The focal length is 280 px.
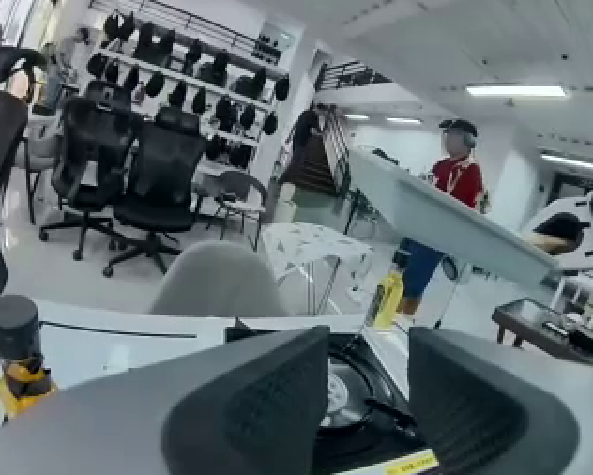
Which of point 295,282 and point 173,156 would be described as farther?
point 295,282

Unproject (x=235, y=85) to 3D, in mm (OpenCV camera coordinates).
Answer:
(-713, -1592, 2820)

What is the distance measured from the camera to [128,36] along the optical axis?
2.192m

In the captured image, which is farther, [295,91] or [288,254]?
[295,91]

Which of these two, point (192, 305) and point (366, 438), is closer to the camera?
point (366, 438)

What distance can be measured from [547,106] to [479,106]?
1170 mm

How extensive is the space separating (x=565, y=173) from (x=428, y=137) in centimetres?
282.4

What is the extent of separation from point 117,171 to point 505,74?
161.70 inches

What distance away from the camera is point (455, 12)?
186.5 centimetres

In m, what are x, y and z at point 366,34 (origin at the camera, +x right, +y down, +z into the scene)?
(0.824, -2.692, 3.099)

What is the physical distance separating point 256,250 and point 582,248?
2.835 meters

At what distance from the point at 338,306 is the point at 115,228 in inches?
80.16

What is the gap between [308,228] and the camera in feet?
5.882

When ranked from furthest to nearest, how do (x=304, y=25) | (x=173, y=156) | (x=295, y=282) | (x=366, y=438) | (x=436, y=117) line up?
(x=436, y=117)
(x=304, y=25)
(x=295, y=282)
(x=173, y=156)
(x=366, y=438)

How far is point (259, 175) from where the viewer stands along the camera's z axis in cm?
361.2

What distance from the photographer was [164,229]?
179.8 cm

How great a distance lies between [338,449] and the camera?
26.5cm

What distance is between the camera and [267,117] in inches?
114.81

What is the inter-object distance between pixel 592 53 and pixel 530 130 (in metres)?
2.710

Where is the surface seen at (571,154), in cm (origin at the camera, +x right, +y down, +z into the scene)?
(454.2, -127.0, 318.9)

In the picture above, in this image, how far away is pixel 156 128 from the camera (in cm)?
204.1

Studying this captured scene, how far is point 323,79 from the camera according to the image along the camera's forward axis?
544.2 centimetres

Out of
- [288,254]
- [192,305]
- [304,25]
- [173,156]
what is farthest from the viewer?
[304,25]
